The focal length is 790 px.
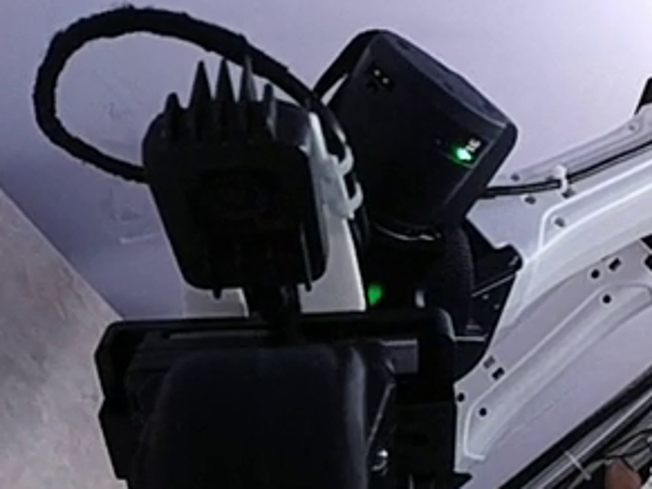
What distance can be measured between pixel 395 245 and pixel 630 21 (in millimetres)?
545

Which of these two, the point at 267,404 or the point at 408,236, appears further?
the point at 408,236

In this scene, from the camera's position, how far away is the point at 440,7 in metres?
0.689

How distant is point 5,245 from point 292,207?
0.438 metres

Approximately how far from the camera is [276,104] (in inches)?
6.27

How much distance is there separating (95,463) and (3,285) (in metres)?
0.140

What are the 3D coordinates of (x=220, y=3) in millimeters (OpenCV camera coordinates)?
(-90, -211, 668)

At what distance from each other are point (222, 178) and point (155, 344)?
0.245 feet

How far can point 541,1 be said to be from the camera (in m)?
0.697

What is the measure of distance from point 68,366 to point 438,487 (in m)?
0.342

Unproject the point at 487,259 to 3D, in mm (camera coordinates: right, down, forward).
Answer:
(71, 7, 343)

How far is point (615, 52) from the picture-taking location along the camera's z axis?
0.717m

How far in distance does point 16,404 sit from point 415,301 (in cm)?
24.7

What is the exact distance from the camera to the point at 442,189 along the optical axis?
0.916ft

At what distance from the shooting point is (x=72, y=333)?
545 millimetres

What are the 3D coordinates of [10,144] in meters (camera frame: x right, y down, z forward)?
(-0.286, -0.090, 0.676)

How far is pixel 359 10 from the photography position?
2.239ft

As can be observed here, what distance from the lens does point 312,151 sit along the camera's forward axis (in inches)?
6.47

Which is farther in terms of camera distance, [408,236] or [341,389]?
[408,236]

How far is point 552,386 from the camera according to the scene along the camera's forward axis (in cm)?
79.8
